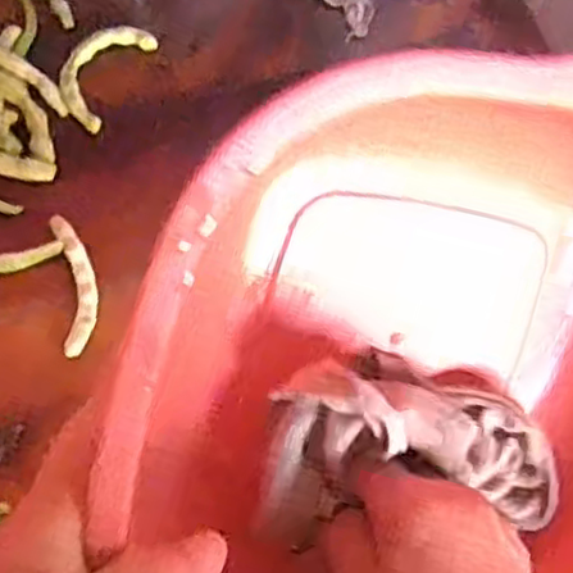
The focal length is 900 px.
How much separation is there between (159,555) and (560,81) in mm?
185

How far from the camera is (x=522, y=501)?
40.7 cm

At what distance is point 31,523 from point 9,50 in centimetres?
62.3

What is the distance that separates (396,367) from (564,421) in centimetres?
8.7

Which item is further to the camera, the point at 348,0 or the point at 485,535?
the point at 348,0

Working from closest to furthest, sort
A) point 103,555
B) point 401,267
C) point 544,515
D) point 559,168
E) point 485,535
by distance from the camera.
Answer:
point 103,555
point 485,535
point 559,168
point 544,515
point 401,267

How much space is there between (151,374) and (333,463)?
0.12m

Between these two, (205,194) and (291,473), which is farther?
(291,473)

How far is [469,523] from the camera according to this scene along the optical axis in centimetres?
32.5

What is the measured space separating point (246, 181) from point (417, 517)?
0.500 ft

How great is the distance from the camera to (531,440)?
39.7 centimetres

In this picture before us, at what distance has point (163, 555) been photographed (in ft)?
0.93

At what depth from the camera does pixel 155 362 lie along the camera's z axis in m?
0.25

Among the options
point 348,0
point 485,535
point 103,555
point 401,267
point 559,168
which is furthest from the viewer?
point 348,0

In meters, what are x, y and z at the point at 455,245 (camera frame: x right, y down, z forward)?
(0.087, -0.021, 0.458)

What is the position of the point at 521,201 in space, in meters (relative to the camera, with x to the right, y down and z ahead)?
(0.097, -0.035, 0.371)

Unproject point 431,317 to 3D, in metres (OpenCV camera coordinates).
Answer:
(0.076, 0.016, 0.466)

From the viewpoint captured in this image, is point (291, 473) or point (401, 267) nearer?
point (291, 473)

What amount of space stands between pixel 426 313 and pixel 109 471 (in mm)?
245

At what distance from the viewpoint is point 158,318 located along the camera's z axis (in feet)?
0.81

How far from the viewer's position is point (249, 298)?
1.195 ft

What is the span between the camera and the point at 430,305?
0.47m

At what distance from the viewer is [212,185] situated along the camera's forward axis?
9.30 inches
